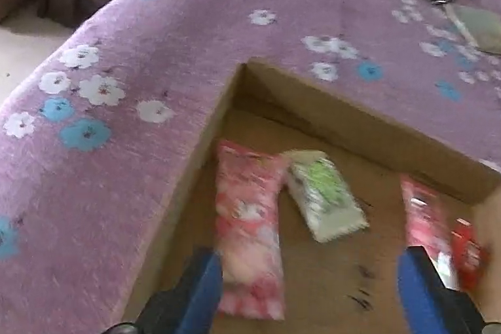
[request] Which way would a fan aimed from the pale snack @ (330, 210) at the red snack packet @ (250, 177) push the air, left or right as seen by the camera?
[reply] left
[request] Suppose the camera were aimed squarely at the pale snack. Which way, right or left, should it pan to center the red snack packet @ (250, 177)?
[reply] left
